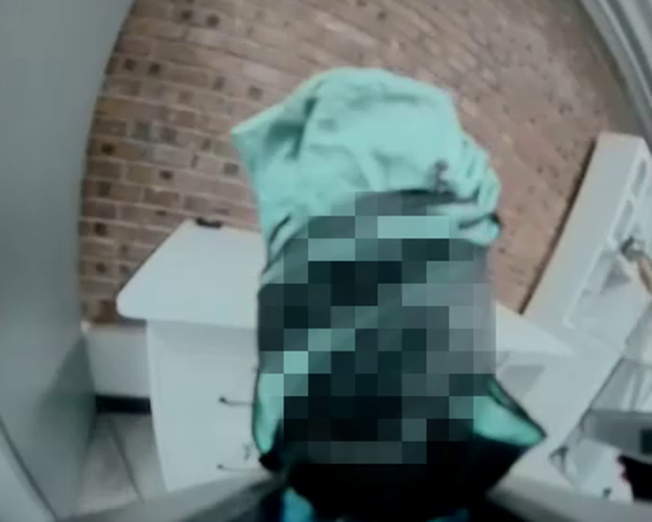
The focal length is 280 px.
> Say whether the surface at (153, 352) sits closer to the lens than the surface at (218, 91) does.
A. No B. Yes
B
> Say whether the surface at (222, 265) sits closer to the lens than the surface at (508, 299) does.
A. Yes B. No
A
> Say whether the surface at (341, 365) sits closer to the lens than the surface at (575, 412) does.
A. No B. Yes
B
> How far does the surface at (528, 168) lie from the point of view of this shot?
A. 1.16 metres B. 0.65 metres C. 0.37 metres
A
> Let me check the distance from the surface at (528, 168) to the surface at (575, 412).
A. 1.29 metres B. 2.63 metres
A
